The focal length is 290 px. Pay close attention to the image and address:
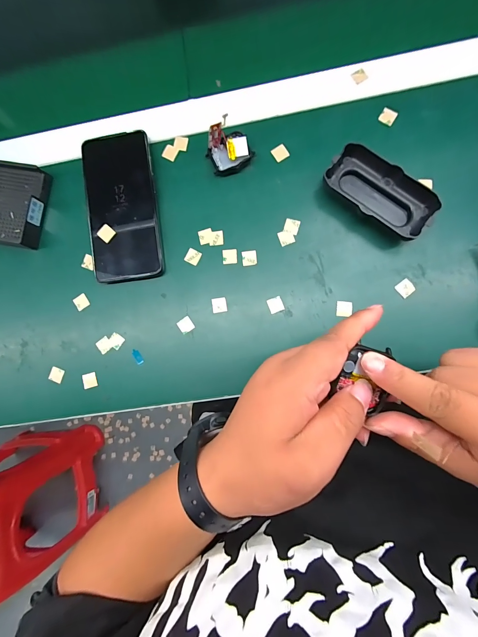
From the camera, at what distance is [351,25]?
3.531 ft

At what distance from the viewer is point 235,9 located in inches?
41.30

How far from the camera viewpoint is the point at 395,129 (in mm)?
311

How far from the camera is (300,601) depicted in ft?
0.58

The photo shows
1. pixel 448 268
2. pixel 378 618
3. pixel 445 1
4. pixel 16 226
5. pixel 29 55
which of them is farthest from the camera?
pixel 445 1

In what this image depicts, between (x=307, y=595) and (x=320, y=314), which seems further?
(x=320, y=314)

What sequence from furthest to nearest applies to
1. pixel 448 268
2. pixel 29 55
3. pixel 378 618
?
1. pixel 29 55
2. pixel 448 268
3. pixel 378 618

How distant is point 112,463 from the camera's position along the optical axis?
1.04m

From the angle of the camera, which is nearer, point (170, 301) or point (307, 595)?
point (307, 595)

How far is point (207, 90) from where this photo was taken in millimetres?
1206

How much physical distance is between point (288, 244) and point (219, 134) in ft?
0.44

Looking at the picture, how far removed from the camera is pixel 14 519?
0.71 m

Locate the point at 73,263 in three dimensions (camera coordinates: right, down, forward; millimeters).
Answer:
(-192, -63, 335)

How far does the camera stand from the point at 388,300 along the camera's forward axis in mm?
300

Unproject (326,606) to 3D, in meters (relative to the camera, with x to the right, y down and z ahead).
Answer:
(0.052, 0.172, 0.173)

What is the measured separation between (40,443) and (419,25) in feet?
6.68

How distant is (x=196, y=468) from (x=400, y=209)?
30.9 cm

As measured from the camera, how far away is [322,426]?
0.525 feet

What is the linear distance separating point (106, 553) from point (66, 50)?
4.161 ft

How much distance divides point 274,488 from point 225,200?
278 millimetres

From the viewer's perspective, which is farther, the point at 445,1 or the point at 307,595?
the point at 445,1

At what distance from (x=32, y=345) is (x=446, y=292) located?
45.8 centimetres

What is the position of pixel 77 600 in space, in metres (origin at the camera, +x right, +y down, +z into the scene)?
(-0.119, 0.208, 0.214)
